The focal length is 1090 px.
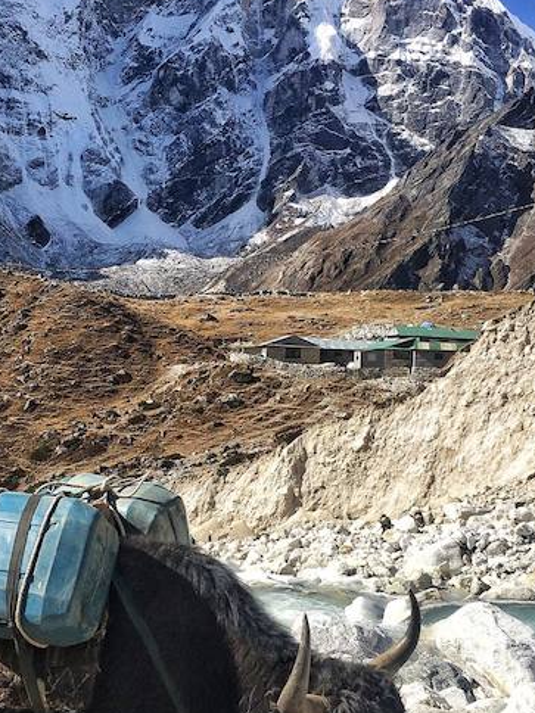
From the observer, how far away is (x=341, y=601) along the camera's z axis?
14.7 meters

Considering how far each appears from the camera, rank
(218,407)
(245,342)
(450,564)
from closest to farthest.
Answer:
(450,564) → (218,407) → (245,342)

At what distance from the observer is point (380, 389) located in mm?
35884

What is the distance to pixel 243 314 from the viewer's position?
6878cm

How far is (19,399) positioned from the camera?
3461 cm

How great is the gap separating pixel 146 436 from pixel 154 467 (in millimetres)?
3534

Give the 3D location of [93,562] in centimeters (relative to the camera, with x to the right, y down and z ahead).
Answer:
(-64, 75, 395)

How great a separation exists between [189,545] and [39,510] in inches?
32.9

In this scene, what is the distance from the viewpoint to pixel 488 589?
13939mm

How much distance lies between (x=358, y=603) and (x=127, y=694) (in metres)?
8.12

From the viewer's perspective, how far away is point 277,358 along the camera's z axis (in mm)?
43107

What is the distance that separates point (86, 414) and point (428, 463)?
15.1 m

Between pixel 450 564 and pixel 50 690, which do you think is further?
pixel 450 564

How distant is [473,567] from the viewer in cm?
1491

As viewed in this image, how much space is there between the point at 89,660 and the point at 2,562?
49 centimetres

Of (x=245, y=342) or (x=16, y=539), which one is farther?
(x=245, y=342)

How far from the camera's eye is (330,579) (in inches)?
636

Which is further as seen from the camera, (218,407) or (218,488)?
(218,407)

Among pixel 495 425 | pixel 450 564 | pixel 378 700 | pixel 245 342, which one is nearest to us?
pixel 378 700

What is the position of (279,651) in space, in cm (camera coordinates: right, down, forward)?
(4, 110, 402)

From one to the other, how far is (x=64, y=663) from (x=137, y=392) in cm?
3238

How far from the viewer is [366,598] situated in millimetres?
12233

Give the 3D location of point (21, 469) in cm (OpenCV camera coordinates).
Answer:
(-690, 317, 3016)
